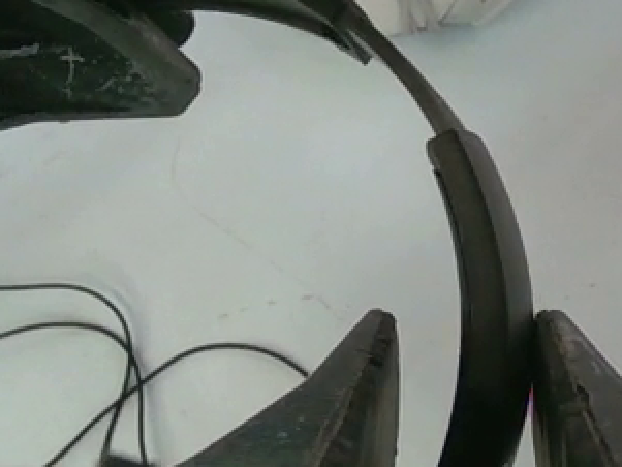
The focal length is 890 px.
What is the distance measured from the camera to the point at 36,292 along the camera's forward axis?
520mm

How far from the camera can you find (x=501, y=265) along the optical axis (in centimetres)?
12.2

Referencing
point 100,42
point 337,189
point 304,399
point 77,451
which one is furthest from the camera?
point 337,189

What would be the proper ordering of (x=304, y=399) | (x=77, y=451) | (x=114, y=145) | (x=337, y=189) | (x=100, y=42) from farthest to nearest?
(x=114, y=145) → (x=337, y=189) → (x=77, y=451) → (x=100, y=42) → (x=304, y=399)

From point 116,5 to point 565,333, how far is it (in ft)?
0.284

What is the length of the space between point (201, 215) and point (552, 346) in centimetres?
42.6

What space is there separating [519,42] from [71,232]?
11.86 inches

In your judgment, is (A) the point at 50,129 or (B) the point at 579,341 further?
(A) the point at 50,129

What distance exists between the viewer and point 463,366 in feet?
0.401

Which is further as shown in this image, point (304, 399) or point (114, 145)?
point (114, 145)

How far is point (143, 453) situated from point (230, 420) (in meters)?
0.044

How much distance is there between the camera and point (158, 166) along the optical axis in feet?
1.824

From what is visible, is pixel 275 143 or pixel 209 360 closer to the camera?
pixel 209 360

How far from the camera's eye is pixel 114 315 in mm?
507

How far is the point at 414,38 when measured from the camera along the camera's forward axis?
58.7 centimetres

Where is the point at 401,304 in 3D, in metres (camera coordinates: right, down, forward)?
(0.051, 0.039, 0.486)

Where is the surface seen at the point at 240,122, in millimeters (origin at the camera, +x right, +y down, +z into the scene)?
(-41, -68, 565)

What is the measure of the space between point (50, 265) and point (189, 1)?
401 millimetres

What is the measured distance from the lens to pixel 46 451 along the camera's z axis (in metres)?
0.471

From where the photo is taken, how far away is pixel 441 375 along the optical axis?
1.513ft

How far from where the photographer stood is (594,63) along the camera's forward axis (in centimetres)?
55.8

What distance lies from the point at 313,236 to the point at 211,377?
9.7 centimetres

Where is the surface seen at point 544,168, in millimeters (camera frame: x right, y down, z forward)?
(141, -39, 520)
